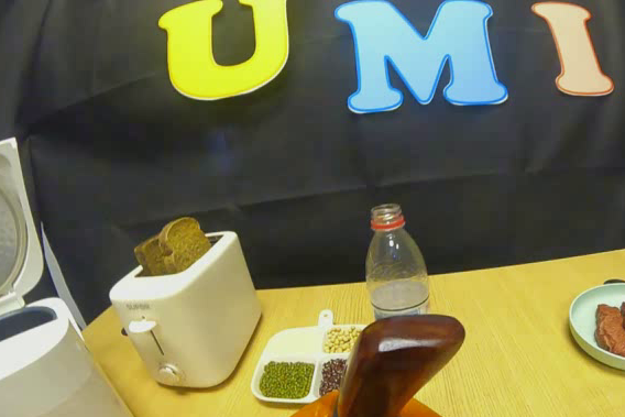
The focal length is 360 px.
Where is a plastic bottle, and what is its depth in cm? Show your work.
Pixel: (398, 291)
Endpoints: (366, 263), (422, 256)
Apparent size = sqrt((422 - 366)**2 + (263 - 256)**2) = 56 px
Actual size ~ 5.6 cm
Depth = focal length * actual size / apparent size = 360 * 5.6 / 56 = 36.0 cm
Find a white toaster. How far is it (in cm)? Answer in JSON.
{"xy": [188, 313], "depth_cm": 36.2}
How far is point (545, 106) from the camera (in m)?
0.671
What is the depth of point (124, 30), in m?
0.559
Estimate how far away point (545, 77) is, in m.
0.651
